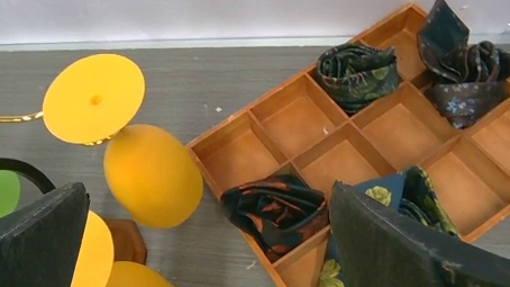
From the wrist camera view, is the wooden tray seen at [486, 168] on the gripper's left side? Answer yes or no. no
Give me the range from the camera to the wooden tray seen at [486, 168]. Looks like 462 mm.
